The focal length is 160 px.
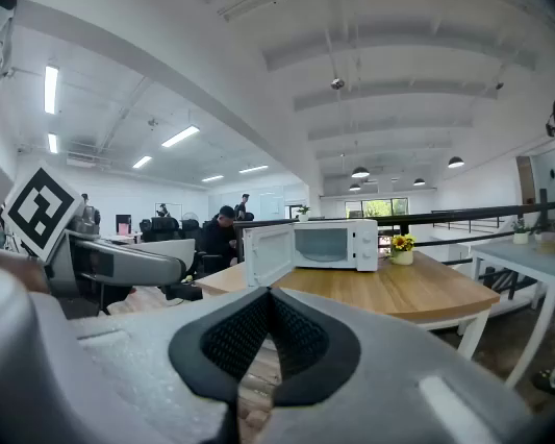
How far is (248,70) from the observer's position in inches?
61.97

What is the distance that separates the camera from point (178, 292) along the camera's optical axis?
1.104m

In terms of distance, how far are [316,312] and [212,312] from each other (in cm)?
5.3

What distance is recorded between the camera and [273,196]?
19.108ft

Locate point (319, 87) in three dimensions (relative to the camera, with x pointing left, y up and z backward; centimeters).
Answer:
(-89.5, 279.9, -259.6)

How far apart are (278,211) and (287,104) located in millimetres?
3594

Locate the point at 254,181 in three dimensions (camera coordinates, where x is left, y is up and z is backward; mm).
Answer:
(880, 1540, -5880)

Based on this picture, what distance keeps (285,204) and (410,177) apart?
5.114 metres

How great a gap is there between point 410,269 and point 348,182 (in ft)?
19.947

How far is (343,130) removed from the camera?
152.54 inches

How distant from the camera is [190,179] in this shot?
5626 millimetres

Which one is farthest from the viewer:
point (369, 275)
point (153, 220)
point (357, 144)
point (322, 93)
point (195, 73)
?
point (357, 144)

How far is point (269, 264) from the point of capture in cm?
65.3

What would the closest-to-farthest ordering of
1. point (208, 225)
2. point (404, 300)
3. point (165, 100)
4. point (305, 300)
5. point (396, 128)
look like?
point (305, 300), point (404, 300), point (208, 225), point (165, 100), point (396, 128)

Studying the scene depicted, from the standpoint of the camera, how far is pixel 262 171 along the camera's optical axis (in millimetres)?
5755

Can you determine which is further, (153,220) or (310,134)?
(310,134)

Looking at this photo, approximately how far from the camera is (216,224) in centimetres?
184.7

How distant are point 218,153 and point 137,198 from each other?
3.258 m

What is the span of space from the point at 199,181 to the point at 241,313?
677.5cm

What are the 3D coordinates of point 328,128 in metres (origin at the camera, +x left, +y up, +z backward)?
(-1.460, 2.615, -3.923)

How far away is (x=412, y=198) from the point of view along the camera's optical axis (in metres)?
5.002

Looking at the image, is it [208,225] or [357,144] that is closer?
[208,225]
